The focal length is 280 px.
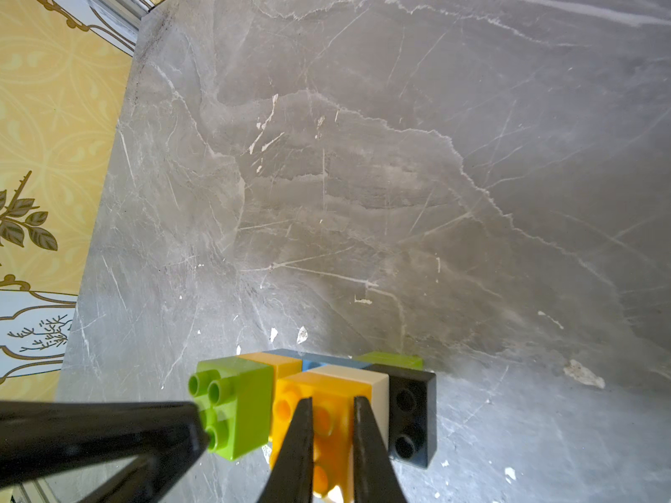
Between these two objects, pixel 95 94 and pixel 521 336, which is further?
pixel 95 94

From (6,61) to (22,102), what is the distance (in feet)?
0.161

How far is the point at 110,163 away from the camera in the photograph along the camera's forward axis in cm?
41.0

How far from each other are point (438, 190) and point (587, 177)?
0.064m

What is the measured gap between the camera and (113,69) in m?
0.473

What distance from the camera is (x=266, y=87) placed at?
9.80 inches

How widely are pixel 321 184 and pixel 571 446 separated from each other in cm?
18.5

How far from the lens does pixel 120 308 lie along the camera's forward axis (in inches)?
12.98

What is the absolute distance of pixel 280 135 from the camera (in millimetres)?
231

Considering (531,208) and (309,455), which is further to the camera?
(531,208)

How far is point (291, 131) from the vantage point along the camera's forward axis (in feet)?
0.741

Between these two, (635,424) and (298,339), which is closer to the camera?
(635,424)

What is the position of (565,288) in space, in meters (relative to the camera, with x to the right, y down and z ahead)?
(0.104, 0.016, 0.129)

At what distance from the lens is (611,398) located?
0.117 m

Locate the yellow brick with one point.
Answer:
(326, 383)

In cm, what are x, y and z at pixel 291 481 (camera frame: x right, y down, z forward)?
(-1.0, 4.7, 6.1)

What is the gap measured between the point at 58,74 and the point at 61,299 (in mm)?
334

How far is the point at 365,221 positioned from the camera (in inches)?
7.16
